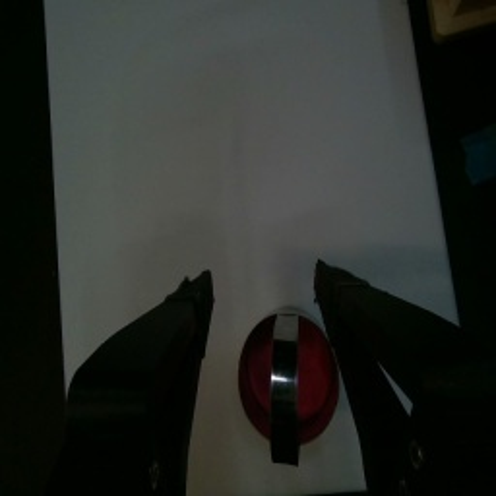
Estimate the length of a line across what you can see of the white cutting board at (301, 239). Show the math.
Actual span ~ 26.1 cm
Edge pixels: (59, 253), (442, 232)
Span in pixels = sqrt((442 - 59)**2 + (253 - 232)**2) = 384 px
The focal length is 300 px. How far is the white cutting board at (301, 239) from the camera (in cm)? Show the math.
Distance from the camera = focal length * actual span / span in pixels = 300 * 26.1 / 384 = 20.4 cm
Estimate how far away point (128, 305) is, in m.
0.21
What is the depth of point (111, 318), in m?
0.21
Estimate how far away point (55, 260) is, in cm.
22.0
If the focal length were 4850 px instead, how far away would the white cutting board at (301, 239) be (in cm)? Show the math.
Distance from the camera = focal length * actual span / span in pixels = 4850 * 26.1 / 384 = 329.6 cm
